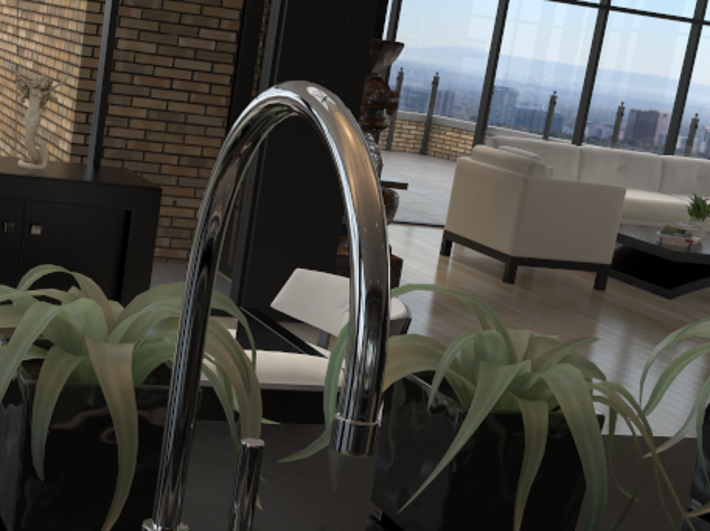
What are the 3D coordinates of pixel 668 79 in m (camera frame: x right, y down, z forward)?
(2.78, -1.64, 12.85)

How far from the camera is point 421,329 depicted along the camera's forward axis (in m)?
7.64

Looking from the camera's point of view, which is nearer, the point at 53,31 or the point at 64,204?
the point at 64,204

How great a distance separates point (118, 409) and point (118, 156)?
5889 mm

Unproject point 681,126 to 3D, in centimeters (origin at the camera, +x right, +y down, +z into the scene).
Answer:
(293, -124, 1302)

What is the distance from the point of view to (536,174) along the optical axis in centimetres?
966

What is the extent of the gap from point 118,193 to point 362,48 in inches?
67.5

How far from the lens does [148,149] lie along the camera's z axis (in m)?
6.86

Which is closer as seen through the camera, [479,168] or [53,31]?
[53,31]

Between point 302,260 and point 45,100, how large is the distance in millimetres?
1737

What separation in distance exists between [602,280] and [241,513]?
9.23 meters

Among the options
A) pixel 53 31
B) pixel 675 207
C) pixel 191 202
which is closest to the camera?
pixel 53 31

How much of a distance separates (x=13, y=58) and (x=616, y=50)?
23.8ft

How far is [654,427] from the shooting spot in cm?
631

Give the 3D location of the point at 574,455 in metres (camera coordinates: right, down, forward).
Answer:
(0.20, 0.17, 1.26)

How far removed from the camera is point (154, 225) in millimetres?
6135

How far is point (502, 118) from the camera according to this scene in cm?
1225

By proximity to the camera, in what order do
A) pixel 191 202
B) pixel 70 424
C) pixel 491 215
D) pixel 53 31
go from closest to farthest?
pixel 70 424 → pixel 53 31 → pixel 191 202 → pixel 491 215

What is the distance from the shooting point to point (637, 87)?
41.8 feet

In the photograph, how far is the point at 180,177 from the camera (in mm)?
6965

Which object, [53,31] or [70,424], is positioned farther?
[53,31]

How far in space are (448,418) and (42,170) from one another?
16.9 feet

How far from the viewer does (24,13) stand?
647cm
